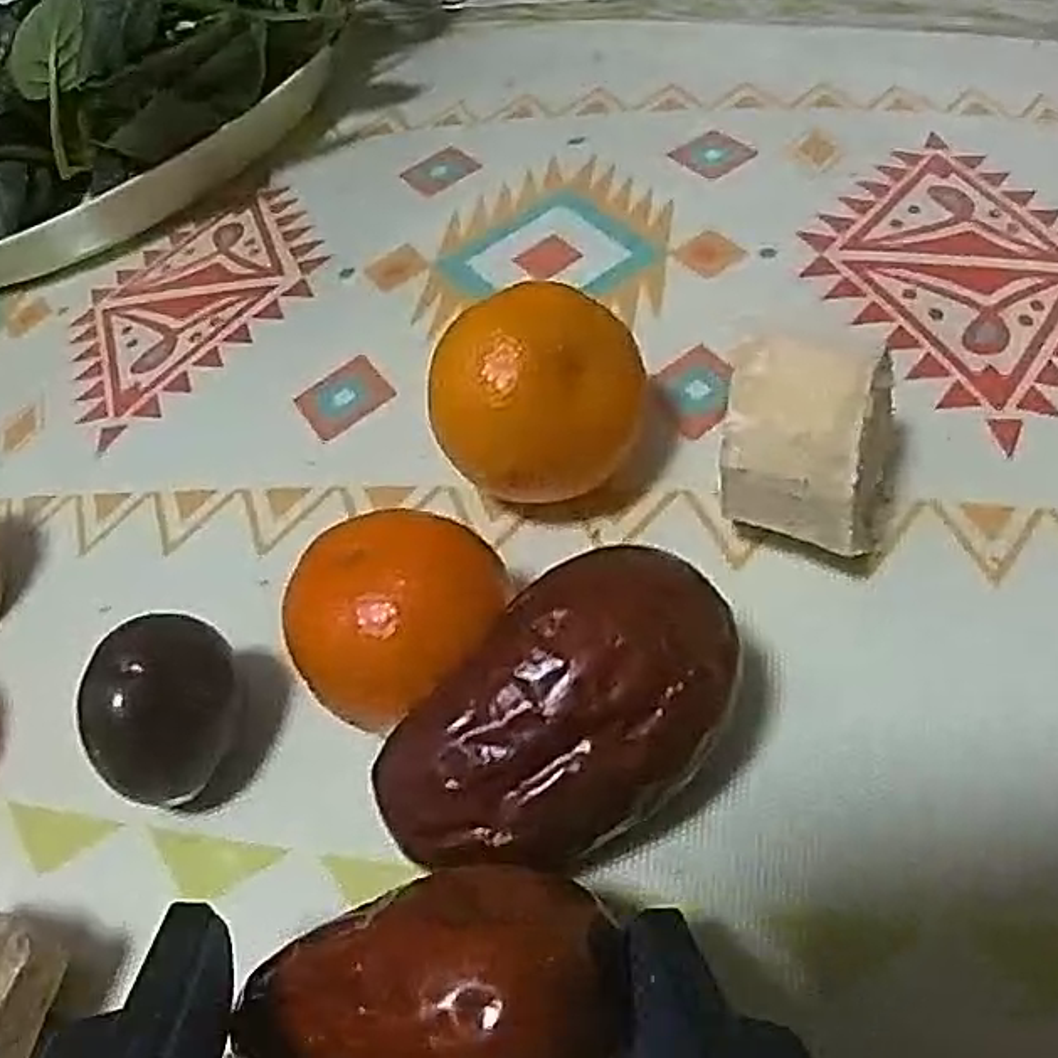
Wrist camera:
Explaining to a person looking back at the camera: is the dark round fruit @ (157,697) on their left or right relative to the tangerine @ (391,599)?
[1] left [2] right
2
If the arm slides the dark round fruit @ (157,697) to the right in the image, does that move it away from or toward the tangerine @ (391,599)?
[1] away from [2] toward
2
